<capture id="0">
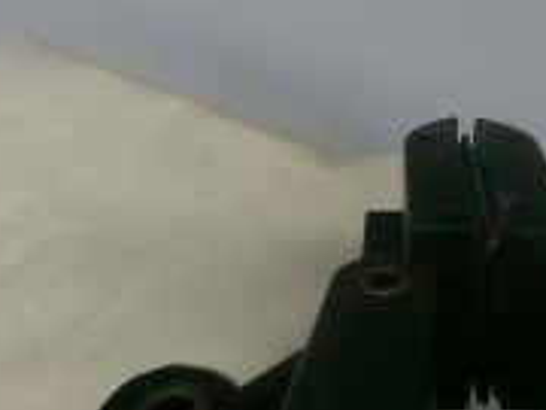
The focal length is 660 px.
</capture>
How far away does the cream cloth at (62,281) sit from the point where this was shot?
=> 6.7 inches
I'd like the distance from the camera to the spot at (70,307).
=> 6.5 inches
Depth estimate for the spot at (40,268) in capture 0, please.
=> 6.7 inches
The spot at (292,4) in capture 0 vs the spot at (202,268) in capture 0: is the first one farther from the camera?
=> yes
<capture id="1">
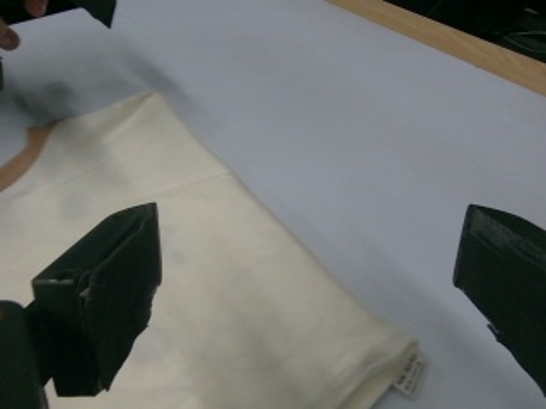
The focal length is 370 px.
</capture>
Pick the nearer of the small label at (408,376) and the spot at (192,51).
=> the small label at (408,376)
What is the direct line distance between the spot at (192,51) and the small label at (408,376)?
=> 13.6 inches
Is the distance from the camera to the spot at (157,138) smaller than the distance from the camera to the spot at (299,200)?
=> no
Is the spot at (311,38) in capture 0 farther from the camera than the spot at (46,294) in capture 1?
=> yes
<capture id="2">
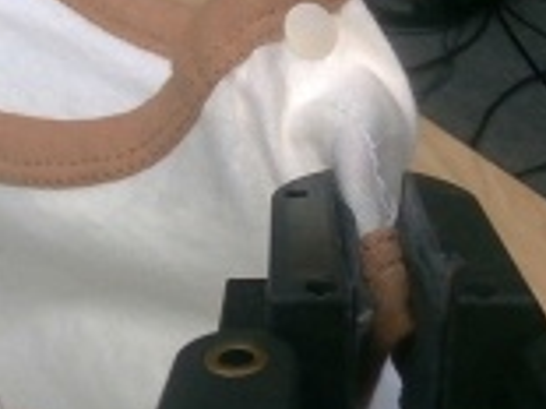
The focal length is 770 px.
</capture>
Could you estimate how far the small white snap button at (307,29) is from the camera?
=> 4.2 inches
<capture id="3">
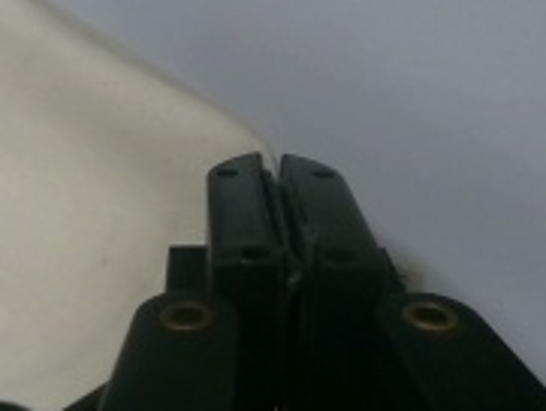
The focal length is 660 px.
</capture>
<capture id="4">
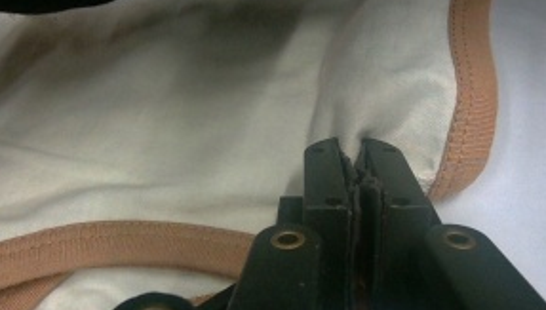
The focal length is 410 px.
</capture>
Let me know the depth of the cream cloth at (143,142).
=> 5.5 inches
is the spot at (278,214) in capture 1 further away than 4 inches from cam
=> yes
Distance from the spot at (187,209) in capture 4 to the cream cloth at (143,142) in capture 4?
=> 1.4 inches
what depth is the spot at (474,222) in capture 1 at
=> 3.5 inches
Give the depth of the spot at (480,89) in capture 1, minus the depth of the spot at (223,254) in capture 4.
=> 8.6 inches
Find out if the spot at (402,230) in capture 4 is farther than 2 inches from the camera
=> yes
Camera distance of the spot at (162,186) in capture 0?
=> 7.0 inches
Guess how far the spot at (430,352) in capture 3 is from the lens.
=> 2.7 inches
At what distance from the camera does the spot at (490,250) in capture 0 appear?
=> 3.1 inches
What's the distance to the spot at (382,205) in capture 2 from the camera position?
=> 3.9 inches
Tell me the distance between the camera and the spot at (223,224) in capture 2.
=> 4.6 inches
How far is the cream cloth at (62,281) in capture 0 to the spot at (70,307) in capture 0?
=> 0.3 inches
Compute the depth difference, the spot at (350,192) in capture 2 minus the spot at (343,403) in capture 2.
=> 0.9 inches
